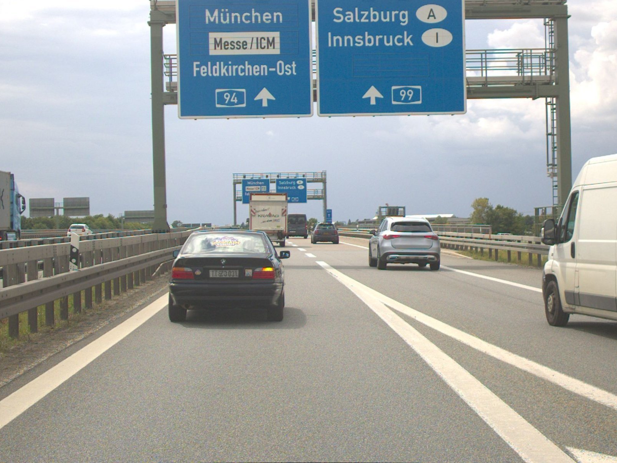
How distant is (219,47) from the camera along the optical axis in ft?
153

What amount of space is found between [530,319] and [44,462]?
42.3 feet

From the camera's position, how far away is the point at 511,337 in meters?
17.2

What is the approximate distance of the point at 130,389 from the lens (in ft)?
38.2

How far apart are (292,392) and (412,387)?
113cm

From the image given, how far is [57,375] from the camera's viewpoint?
503 inches

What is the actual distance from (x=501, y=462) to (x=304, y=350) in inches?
276

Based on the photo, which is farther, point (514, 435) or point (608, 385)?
point (608, 385)

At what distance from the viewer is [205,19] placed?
46519 millimetres

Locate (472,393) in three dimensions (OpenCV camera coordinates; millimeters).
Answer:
(1438, 1404, 11563)

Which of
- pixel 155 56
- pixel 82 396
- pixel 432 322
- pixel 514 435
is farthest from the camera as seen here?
pixel 155 56

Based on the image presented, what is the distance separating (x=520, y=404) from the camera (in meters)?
10.9

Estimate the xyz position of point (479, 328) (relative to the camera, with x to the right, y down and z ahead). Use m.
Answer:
(2.39, 1.35, 18.52)

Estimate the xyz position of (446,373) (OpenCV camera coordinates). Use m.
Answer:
(1.36, 1.39, 12.99)

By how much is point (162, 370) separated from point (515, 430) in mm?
4758

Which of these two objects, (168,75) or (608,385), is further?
(168,75)

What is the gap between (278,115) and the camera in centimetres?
4666

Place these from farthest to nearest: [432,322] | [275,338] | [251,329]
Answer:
[432,322] → [251,329] → [275,338]

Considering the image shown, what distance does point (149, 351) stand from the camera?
15.0m

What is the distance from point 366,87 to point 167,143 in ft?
24.1

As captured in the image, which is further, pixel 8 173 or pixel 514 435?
pixel 8 173

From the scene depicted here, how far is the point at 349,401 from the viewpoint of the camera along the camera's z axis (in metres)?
10.9

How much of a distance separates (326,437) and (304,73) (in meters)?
38.2
